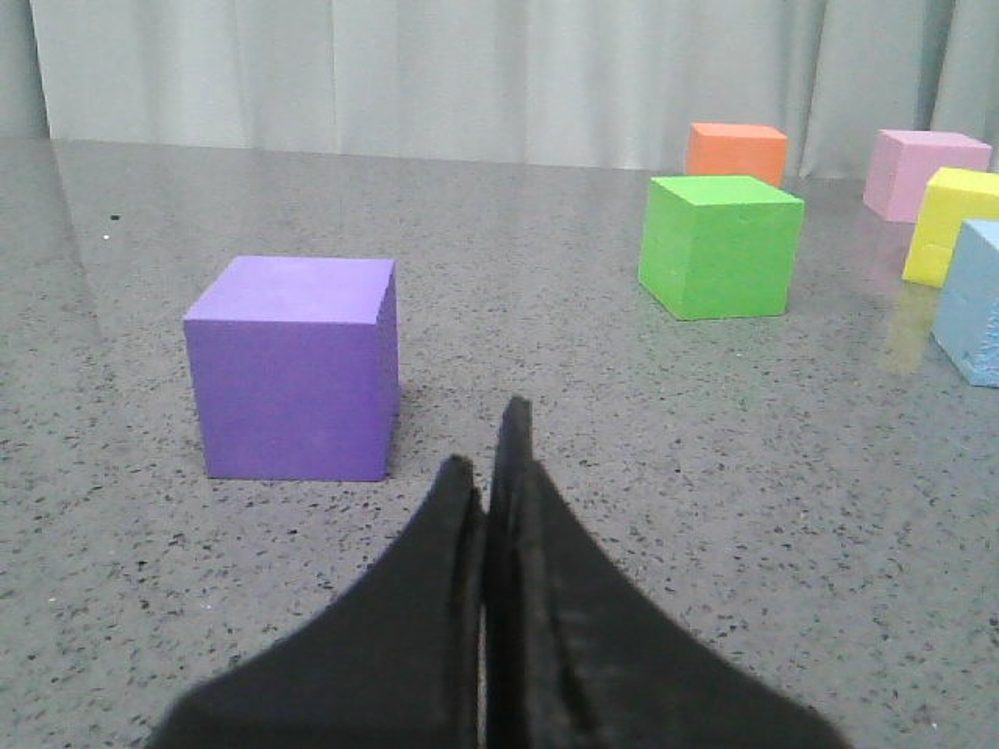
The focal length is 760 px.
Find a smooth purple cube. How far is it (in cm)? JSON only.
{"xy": [294, 367], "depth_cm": 24.3}
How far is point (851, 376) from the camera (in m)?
0.348
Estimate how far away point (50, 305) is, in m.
0.392
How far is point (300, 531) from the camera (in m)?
0.237
